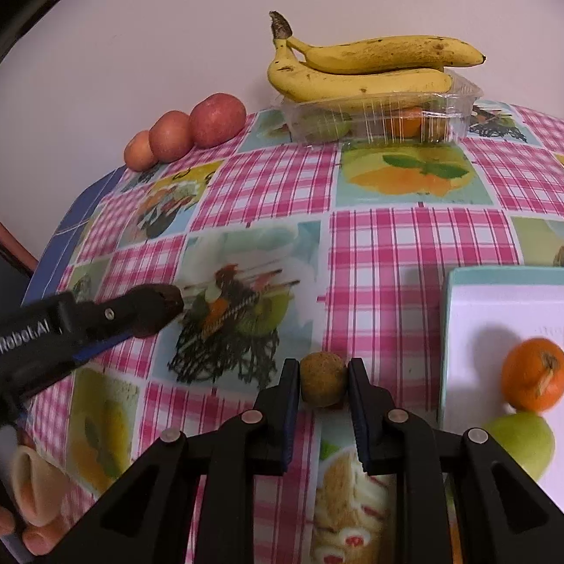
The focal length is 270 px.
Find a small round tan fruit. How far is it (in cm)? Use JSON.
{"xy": [322, 371], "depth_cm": 10.9}
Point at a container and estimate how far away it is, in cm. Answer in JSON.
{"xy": [397, 116], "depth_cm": 18.3}
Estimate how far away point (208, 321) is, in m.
0.17
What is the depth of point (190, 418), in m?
0.14
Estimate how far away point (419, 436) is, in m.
0.07
